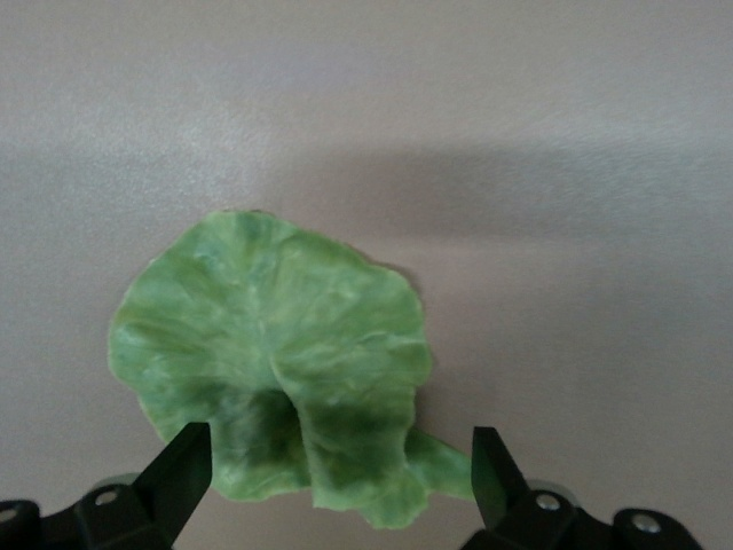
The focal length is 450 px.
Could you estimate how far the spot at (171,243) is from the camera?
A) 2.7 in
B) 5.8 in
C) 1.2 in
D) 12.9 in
B) 5.8 in
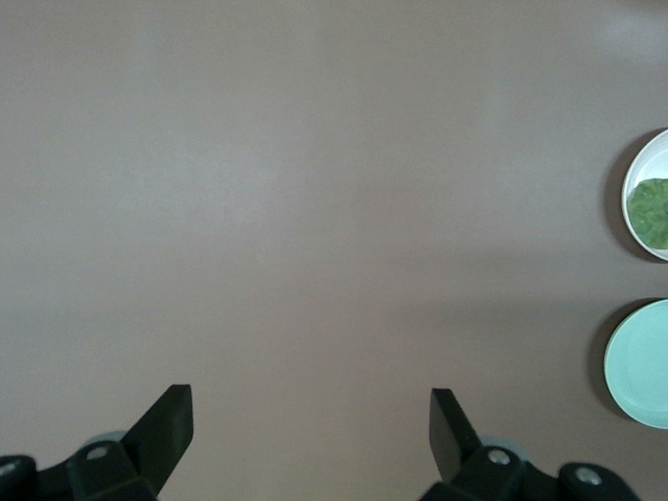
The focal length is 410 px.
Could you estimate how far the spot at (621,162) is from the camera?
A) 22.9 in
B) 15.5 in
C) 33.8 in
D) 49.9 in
A) 22.9 in
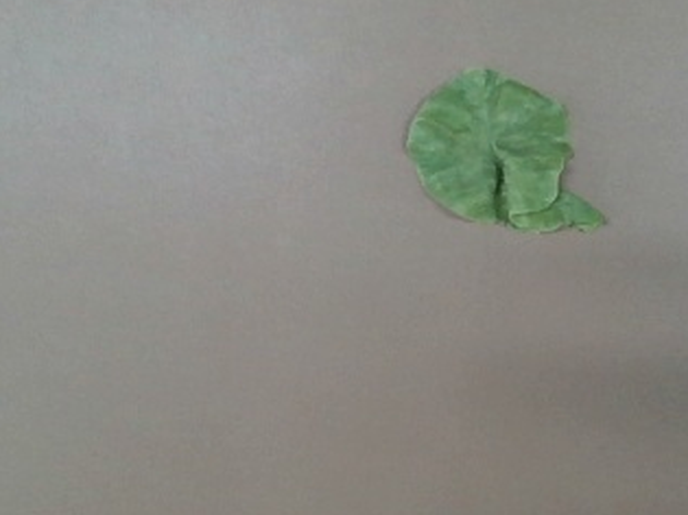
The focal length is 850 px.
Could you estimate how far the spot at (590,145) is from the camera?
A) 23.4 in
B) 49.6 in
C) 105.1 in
A) 23.4 in
